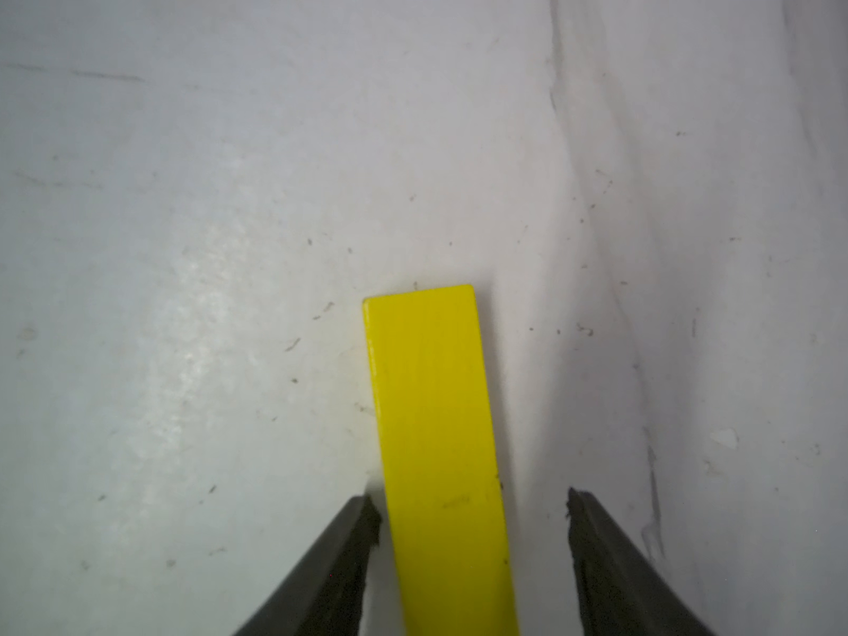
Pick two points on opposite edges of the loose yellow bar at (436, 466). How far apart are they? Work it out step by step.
Actual size ≈ 2.8 cm
Edges: (384, 474), (496, 459)
Size in pixels = √((496 - 384)² + (474 - 459)²) = 113 px
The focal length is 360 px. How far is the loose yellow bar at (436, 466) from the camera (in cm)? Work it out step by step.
Distance = focal length · actual size / size in pixels = 360 · 2.8 / 113 = 8.9 cm
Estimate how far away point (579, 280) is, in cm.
11.7
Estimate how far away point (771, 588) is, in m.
0.127
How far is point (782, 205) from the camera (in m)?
0.136
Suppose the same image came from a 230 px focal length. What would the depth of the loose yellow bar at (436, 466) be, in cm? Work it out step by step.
Distance = focal length · actual size / size in pixels = 230 · 2.8 / 113 = 5.7 cm
